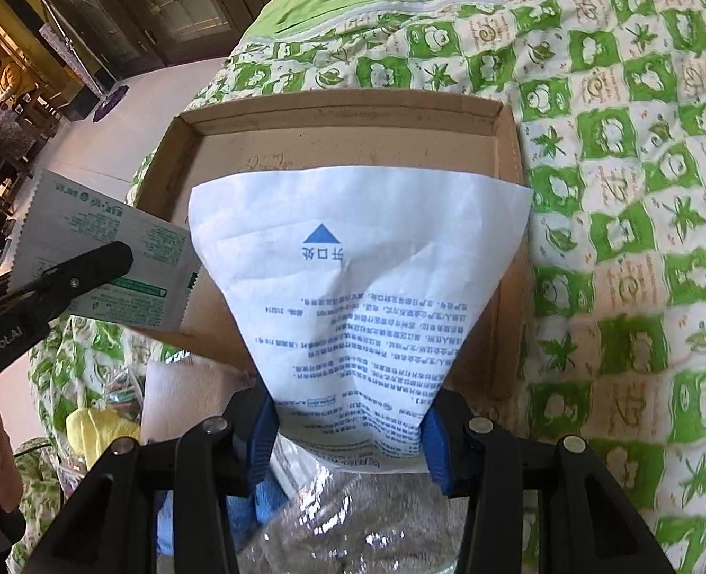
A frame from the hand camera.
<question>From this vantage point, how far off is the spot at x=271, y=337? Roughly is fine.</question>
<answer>3 inches</answer>
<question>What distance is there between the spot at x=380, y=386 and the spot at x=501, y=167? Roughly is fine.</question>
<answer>8 inches</answer>
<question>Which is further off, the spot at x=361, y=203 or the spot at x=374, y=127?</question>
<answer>the spot at x=374, y=127</answer>
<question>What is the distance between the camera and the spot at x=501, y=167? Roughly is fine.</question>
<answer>8 inches</answer>
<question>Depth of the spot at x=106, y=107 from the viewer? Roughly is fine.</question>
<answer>57 inches</answer>
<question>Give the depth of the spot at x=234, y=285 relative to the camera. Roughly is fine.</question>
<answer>3 inches</answer>
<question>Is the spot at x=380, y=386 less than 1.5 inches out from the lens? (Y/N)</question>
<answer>N</answer>
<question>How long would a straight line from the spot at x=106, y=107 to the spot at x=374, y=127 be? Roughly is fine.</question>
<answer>92 inches</answer>
